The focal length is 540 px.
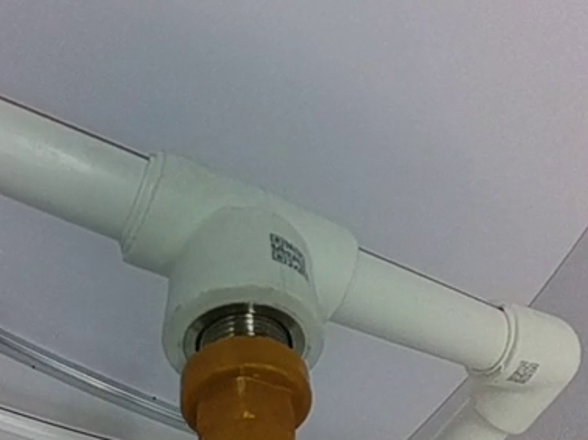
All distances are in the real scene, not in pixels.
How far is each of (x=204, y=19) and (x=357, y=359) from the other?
38.8 centimetres

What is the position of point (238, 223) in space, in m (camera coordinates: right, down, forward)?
(-0.013, 0.001, 0.126)

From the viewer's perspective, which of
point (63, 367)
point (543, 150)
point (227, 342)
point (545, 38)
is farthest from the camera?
point (63, 367)

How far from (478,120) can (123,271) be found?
37.9 centimetres

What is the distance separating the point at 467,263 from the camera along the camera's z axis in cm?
54.0

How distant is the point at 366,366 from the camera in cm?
58.6

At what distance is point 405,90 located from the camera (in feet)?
1.526

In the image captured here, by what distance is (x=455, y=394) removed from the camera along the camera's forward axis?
1.987ft

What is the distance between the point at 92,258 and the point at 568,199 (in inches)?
19.61

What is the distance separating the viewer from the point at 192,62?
44.9cm

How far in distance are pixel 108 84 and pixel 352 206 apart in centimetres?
25.3

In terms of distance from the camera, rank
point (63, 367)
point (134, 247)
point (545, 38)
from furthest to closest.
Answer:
1. point (63, 367)
2. point (545, 38)
3. point (134, 247)

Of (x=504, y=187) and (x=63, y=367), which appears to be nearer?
(x=504, y=187)

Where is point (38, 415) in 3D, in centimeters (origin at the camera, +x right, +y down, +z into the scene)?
(-25.9, 20.0, 47.7)

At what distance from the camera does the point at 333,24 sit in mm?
439

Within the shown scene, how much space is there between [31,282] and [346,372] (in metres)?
0.364

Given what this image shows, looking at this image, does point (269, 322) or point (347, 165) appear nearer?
point (269, 322)

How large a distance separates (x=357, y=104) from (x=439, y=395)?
0.365 metres

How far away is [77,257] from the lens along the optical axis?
52.0 centimetres

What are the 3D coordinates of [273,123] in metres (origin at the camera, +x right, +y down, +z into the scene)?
(-0.018, -0.086, 0.473)

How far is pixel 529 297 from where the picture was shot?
562 millimetres

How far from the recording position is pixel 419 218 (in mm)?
518

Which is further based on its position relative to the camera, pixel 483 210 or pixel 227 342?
pixel 483 210
